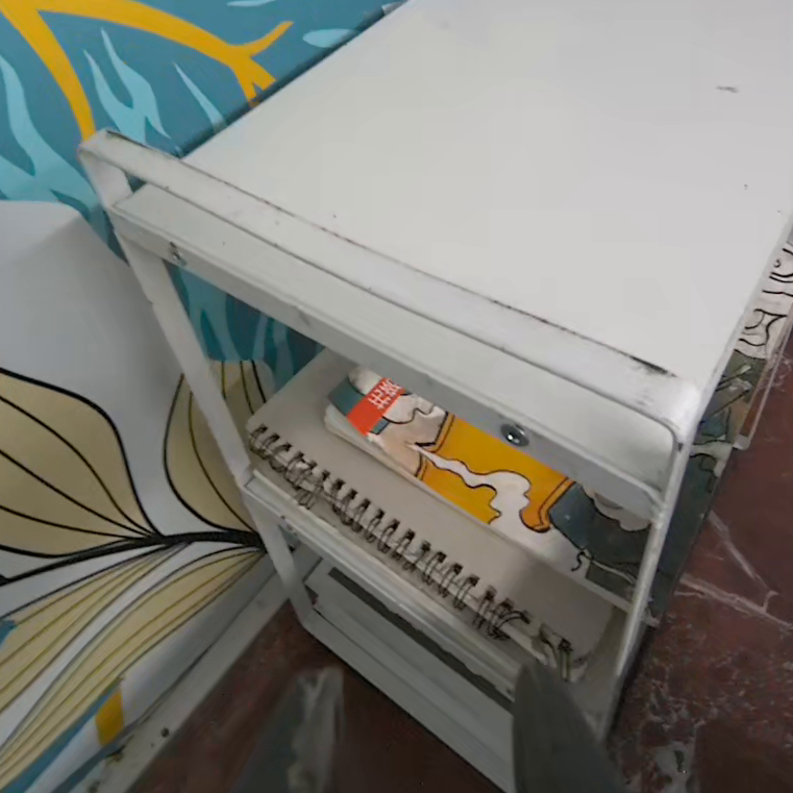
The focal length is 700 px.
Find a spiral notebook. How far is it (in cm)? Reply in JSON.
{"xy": [523, 603], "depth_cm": 28.6}
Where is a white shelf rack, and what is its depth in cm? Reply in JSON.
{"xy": [474, 204], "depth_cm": 22.9}
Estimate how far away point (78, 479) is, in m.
0.37
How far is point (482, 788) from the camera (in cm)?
41.8
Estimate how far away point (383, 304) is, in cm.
19.9
